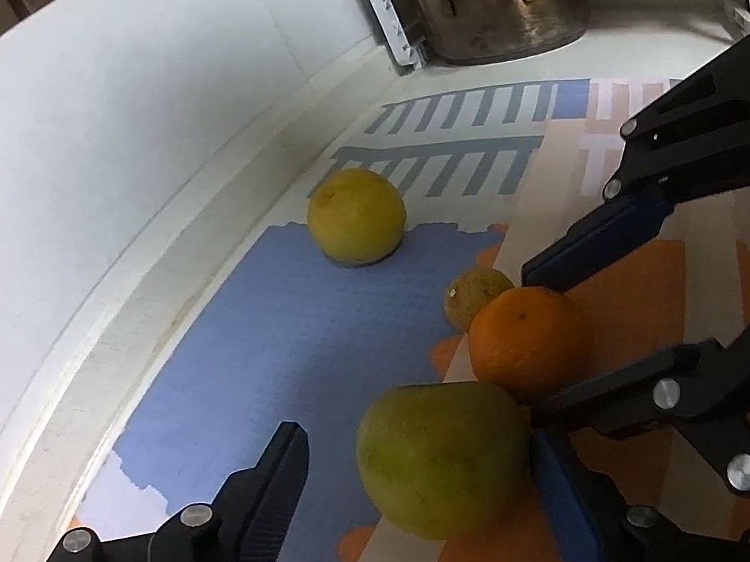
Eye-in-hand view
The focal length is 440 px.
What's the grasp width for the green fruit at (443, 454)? roughly 4.4 cm
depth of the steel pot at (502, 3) roughly 33.1 cm
